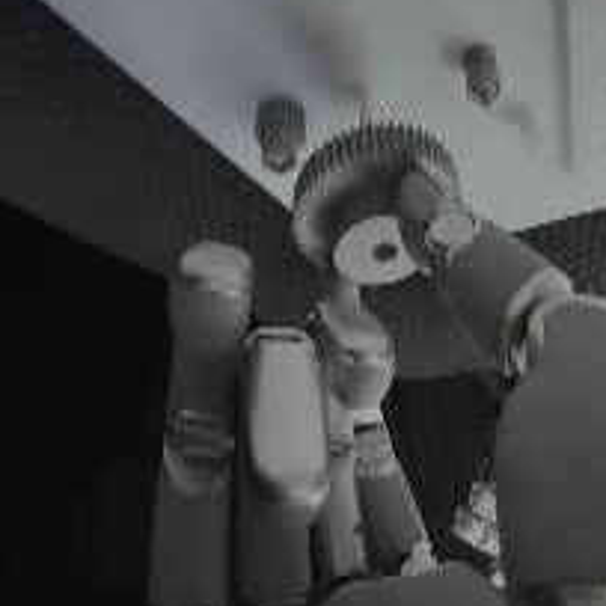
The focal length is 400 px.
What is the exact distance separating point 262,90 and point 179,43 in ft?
0.127

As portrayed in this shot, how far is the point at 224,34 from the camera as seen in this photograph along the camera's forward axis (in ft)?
0.478

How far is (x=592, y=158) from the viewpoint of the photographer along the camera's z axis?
0.175m

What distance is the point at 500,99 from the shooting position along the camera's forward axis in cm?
15.7

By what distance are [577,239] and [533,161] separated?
11.5 cm

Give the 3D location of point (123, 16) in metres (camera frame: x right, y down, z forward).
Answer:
(-0.073, -0.085, 0.138)

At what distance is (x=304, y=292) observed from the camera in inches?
14.81

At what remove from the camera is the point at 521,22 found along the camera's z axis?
0.122 meters

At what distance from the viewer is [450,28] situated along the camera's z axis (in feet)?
0.434

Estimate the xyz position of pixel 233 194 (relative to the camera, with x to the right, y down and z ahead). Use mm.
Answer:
(-43, -52, 245)

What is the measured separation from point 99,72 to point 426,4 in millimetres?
138

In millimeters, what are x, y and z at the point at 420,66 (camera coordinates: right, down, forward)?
(43, -78, 150)

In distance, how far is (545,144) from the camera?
176mm

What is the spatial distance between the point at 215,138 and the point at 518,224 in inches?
7.74

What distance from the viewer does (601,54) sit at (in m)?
0.118

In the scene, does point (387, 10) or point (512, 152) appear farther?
point (512, 152)

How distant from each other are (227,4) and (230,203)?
125mm

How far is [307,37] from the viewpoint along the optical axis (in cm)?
14.5

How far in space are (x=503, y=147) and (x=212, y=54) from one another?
0.468ft

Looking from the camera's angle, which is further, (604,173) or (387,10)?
(604,173)
